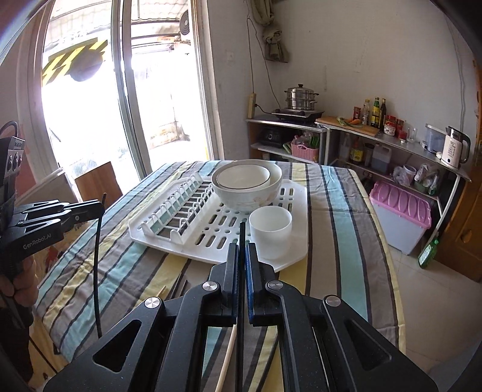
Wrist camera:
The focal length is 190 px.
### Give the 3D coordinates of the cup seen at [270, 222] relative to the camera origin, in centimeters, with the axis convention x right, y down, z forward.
(5.1, 3.4, 30.5)

